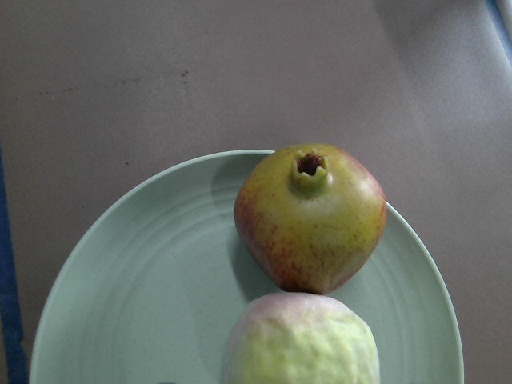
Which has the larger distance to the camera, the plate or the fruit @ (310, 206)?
The plate
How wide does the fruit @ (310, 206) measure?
7.1 centimetres
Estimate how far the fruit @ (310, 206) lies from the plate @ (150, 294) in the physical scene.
10.9 centimetres
